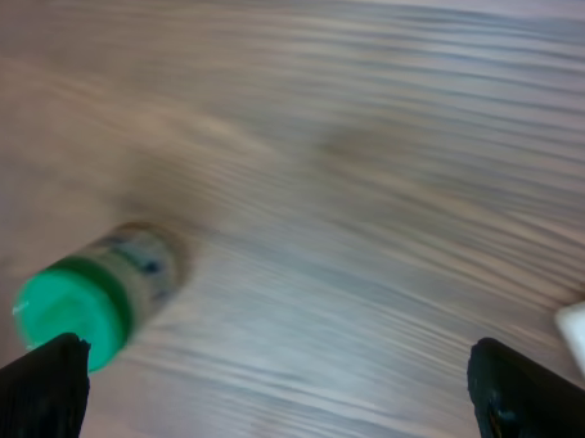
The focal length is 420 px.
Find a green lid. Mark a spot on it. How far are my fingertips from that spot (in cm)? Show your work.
Where the fingertips would meet: pixel (287, 358), depth ≈ 9.5 cm
Green lid: pixel (64, 305), depth ≈ 22.9 cm
Ahead = object depth - fingertip depth = 22.9 - 9.5 = 13.4 cm
Right of the fingertips ≈ -12.3 cm
Down from the fingertips ≈ 2.0 cm
Distance = √(ahead² + right² + down²) = √(13.4² + (-12.3)² + 2.0²) = 18.3 cm
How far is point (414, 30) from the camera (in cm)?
22.8
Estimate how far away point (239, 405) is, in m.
0.328
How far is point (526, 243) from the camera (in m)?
0.242
